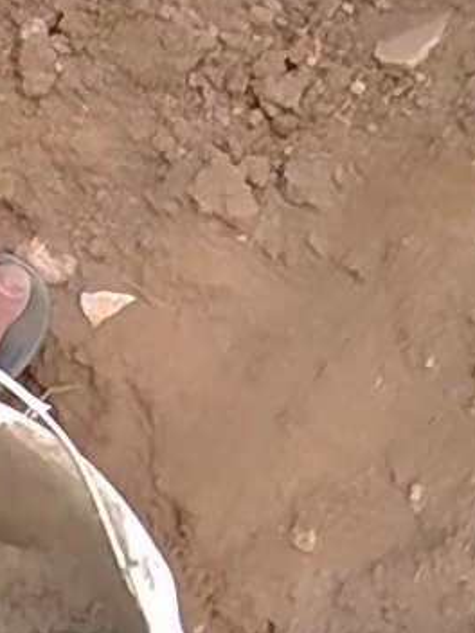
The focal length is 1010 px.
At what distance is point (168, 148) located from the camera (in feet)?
2.102

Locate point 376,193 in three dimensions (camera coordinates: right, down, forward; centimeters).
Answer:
(8.2, -7.4, 61.5)

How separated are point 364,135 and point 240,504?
0.245m

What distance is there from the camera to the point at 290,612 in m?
0.654

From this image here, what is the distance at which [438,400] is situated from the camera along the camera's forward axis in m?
0.612

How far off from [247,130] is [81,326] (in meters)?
0.173

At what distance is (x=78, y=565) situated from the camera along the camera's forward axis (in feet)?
1.766

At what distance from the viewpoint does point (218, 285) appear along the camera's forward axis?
2.137 feet

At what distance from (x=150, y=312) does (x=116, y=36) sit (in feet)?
0.585

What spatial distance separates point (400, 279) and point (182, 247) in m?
0.134

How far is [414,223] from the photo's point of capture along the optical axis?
611mm

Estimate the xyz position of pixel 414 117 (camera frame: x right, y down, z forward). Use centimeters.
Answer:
(10.3, -11.8, 61.2)

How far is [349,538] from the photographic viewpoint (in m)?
0.635

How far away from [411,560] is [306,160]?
0.800 feet

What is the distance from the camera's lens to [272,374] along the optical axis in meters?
0.653

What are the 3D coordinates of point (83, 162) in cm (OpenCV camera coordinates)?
(-10.2, -10.2, 66.3)

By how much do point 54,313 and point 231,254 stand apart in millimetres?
135

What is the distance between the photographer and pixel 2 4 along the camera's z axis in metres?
0.634
